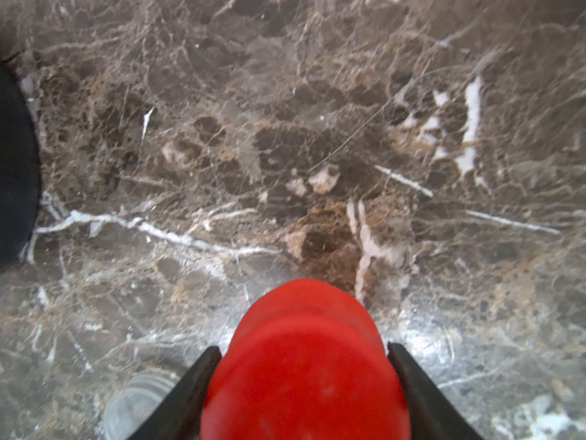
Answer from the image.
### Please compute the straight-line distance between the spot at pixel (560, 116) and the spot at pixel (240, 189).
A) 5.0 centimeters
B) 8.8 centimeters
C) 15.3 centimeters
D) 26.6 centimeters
C

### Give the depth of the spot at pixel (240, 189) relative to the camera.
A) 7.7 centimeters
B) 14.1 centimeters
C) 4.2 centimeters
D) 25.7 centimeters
B

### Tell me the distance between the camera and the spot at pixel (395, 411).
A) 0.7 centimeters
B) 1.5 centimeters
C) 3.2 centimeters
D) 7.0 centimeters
D

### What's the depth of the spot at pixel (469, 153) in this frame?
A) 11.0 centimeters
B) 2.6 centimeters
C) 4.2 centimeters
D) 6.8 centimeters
A

